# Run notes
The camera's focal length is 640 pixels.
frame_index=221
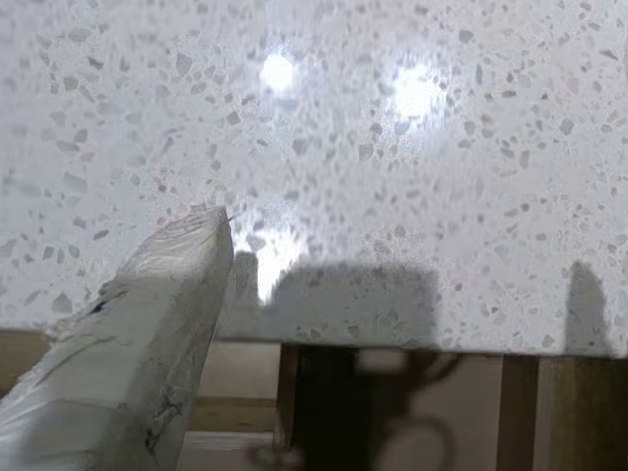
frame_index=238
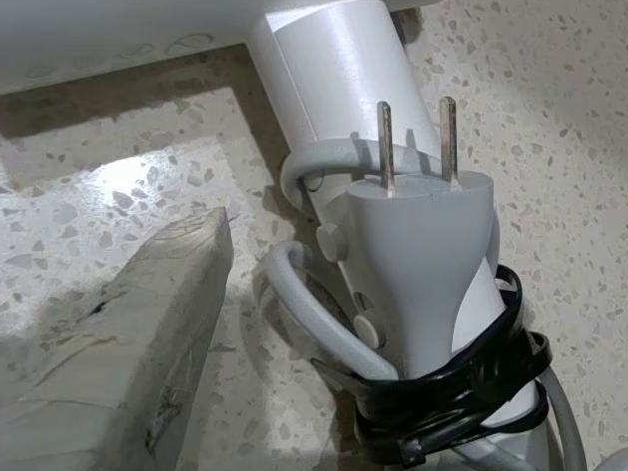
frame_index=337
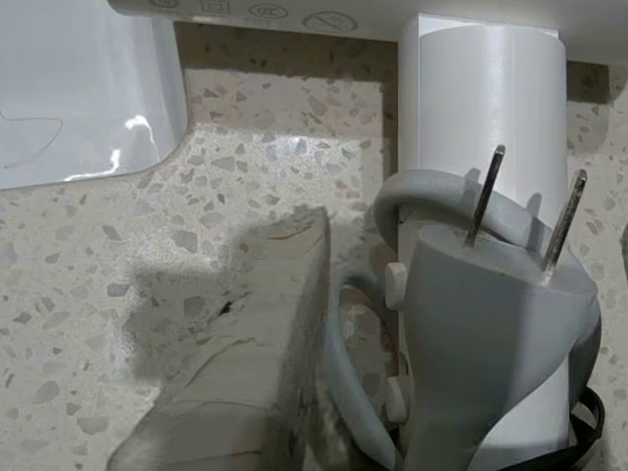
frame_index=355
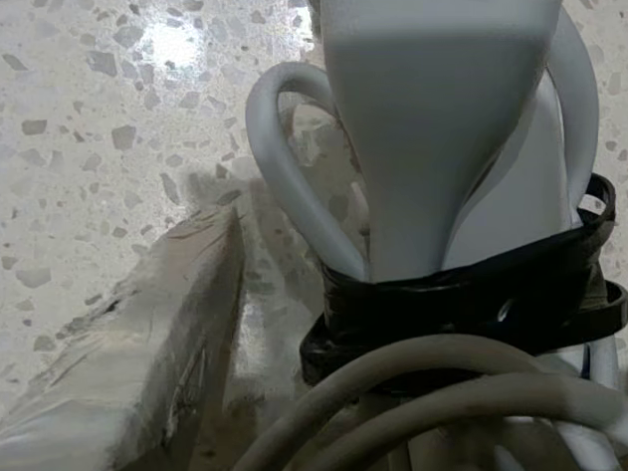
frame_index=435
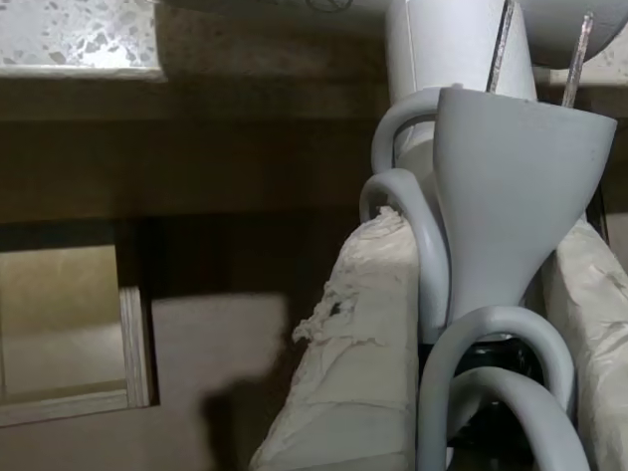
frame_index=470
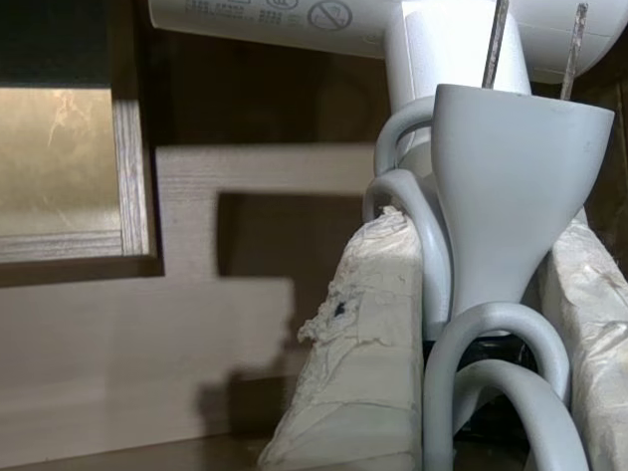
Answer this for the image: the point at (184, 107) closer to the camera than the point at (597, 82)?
no
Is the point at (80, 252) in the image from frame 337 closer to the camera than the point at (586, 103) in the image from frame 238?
yes
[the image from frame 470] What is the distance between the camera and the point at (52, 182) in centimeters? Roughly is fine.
53
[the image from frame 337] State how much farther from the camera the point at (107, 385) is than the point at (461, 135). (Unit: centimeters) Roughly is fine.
2
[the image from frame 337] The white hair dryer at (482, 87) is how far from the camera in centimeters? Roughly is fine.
13
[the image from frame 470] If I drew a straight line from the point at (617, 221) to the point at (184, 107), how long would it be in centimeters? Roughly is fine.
36
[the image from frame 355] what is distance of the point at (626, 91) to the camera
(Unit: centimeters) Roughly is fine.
14
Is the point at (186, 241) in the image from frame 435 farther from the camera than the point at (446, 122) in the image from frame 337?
yes
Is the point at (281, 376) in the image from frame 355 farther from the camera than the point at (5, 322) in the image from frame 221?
no
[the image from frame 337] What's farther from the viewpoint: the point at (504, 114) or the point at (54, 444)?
point at (54, 444)
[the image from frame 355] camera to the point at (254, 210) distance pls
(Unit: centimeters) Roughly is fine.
14
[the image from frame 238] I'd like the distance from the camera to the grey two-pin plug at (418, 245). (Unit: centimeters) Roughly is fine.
13
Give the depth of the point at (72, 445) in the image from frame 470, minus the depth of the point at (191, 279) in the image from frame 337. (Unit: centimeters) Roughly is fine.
35
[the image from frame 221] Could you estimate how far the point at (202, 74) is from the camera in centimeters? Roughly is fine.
20
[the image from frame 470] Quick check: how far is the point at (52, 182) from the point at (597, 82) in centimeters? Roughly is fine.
43
